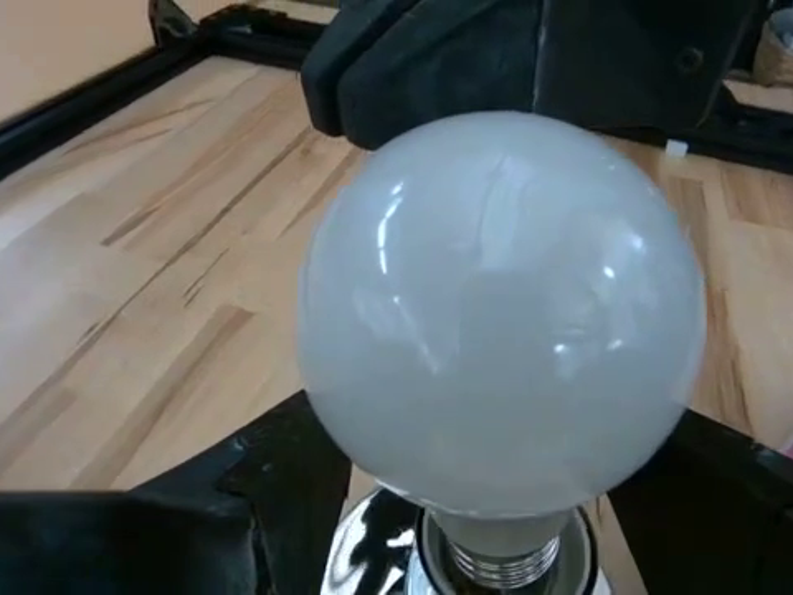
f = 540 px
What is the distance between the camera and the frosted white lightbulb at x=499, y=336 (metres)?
0.061 m
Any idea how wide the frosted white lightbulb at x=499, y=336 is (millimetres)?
53 mm
